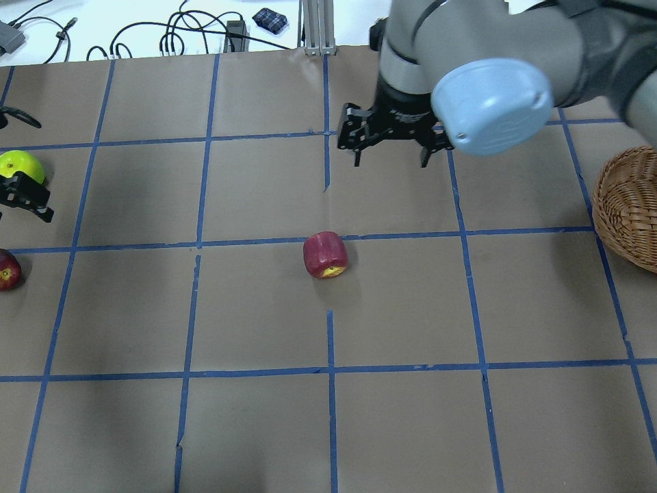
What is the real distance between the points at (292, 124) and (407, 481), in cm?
69.0
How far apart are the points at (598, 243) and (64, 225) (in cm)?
99.4
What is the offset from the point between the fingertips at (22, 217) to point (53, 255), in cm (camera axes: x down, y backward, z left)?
6.3, -13.9, 2.6
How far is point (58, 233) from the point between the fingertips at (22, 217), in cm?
15.9
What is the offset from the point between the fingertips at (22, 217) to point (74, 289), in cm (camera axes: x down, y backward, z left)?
12.4, -10.7, -3.0
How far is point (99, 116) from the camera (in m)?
1.037
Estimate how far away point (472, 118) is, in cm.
34.0
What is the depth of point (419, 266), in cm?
85.1
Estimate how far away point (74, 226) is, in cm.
92.4
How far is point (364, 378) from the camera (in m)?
0.777
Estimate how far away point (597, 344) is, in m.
0.778
